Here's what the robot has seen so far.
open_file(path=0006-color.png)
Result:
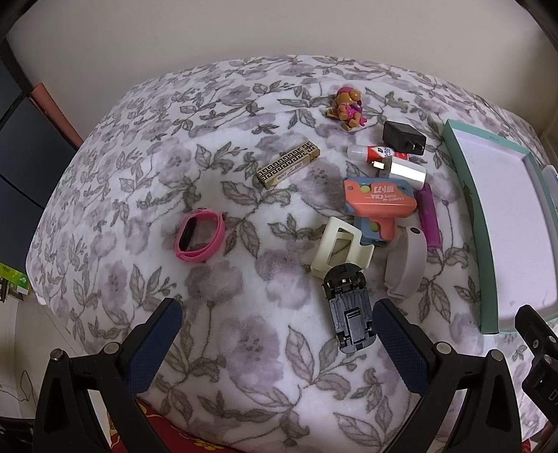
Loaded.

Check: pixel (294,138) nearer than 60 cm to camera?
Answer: Yes
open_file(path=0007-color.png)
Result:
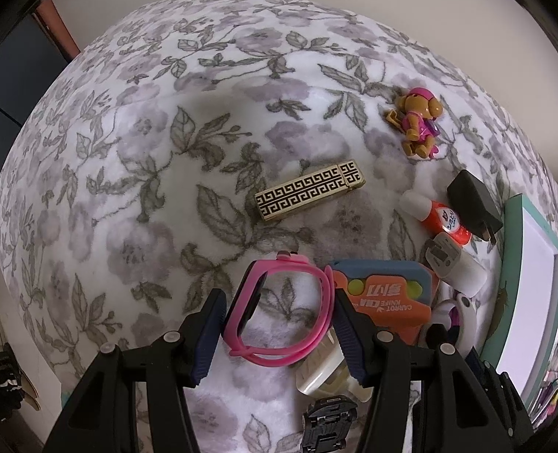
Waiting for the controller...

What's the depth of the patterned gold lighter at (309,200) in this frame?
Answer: The z-distance from the camera to the patterned gold lighter at (309,200) is 14.9 cm.
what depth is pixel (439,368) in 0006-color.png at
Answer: The distance from the camera to pixel (439,368) in 0006-color.png is 5.0 cm.
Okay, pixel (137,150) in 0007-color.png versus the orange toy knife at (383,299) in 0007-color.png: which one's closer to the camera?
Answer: Depth-wise, of pixel (137,150) in 0007-color.png and the orange toy knife at (383,299) in 0007-color.png, the nearer is the orange toy knife at (383,299) in 0007-color.png.
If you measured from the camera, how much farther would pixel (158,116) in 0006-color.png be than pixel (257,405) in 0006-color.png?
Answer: The offset in depth of pixel (158,116) in 0006-color.png relative to pixel (257,405) in 0006-color.png is 23.2 cm.
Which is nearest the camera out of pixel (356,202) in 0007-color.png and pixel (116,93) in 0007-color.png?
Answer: Comparing pixel (356,202) in 0007-color.png with pixel (116,93) in 0007-color.png, the nearer to the camera is pixel (356,202) in 0007-color.png.
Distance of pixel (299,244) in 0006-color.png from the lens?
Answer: From where the picture was taken, pixel (299,244) in 0006-color.png is about 22.2 cm away.
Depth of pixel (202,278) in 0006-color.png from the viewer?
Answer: From where the picture was taken, pixel (202,278) in 0006-color.png is about 22.0 cm away.
